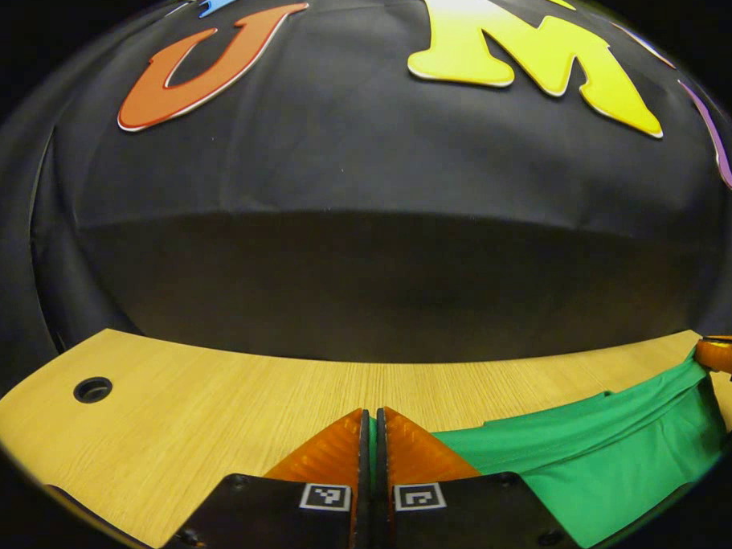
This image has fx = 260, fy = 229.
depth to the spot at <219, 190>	17.0 cm
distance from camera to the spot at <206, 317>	21.1 cm
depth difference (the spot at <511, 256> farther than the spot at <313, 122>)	3.1 cm
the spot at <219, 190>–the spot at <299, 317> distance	13.4 cm
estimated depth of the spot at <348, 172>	16.6 cm
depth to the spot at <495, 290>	19.6 cm
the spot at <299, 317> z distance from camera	20.7 cm
